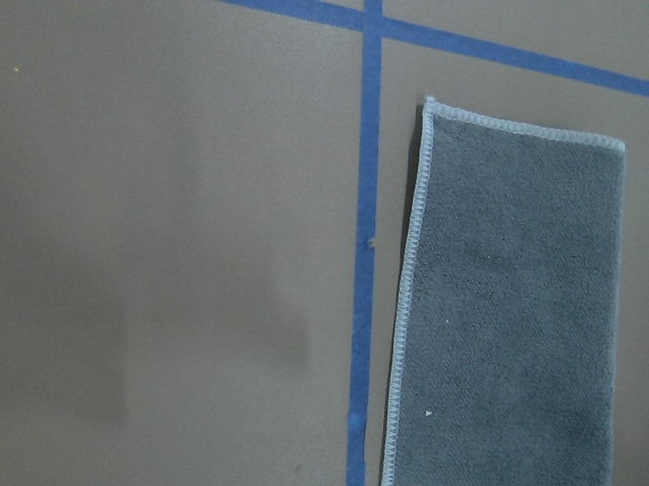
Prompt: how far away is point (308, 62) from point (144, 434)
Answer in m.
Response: 0.17 m

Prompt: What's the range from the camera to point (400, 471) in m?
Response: 0.22 m

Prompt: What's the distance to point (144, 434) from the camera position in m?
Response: 0.19 m

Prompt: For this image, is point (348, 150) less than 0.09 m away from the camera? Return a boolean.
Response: false

